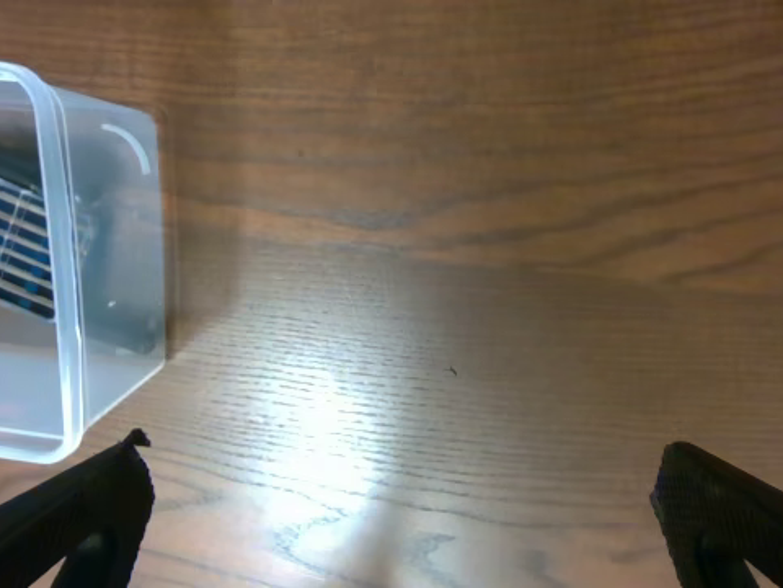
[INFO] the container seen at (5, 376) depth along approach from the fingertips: 238 mm.
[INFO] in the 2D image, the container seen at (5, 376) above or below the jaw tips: Above.
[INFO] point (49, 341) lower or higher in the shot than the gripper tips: Higher.
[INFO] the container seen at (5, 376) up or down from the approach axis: Down.
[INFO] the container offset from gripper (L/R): 279 mm to the left.
